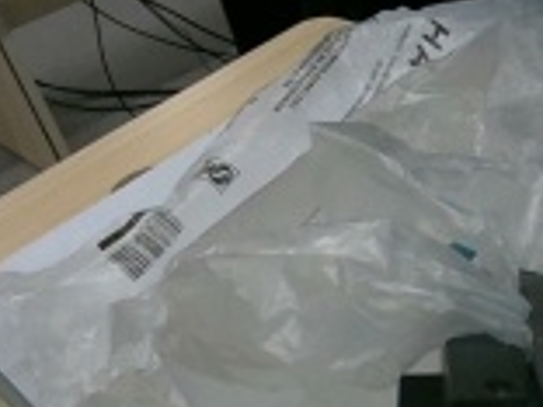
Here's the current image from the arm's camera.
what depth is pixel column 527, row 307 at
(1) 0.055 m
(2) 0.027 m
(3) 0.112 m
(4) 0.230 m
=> 3
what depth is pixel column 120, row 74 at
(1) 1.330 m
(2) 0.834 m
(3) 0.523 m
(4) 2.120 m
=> 4
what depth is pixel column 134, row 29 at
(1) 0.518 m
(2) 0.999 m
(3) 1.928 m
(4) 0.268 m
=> 3
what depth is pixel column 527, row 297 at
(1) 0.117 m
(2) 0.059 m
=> 1
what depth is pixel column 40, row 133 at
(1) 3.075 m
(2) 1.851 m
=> 2
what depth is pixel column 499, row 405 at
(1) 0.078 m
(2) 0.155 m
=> 1
